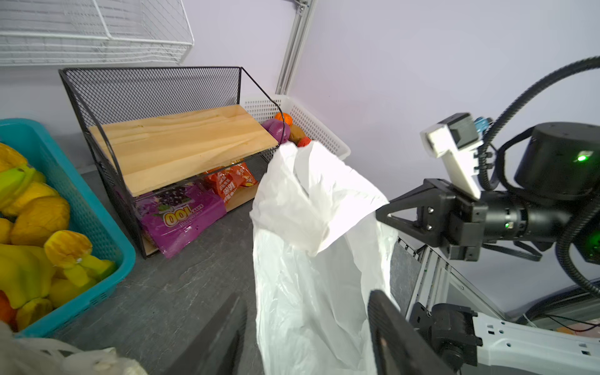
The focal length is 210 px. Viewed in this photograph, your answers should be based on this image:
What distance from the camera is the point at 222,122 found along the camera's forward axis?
46.1cm

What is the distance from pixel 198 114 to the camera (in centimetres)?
44.8

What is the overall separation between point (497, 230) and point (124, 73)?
0.549 m

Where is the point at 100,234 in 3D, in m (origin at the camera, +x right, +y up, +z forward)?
(-0.318, -0.072, 0.328)

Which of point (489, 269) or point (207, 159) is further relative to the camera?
point (489, 269)

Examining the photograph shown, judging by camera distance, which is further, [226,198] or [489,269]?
[489,269]

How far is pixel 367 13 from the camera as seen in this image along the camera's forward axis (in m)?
0.584

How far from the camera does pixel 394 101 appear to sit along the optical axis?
2.024 feet

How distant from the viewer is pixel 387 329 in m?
0.075

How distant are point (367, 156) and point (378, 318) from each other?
2.228ft

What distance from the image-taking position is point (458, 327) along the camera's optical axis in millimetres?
375

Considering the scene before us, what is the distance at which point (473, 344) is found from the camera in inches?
13.76

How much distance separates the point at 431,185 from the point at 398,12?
0.501 metres

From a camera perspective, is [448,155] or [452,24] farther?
[452,24]

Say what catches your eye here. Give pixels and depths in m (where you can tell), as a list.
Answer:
- black mesh rack (155, 87)
- teal basket (87, 208): 0.327 m
- purple snack pack (181, 214): 0.394 m
- white plastic bag (312, 259)

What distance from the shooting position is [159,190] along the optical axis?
0.333 m

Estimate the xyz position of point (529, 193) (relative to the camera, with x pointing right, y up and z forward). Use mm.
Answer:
(247, -9, 230)

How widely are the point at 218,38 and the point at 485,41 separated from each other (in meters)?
0.627
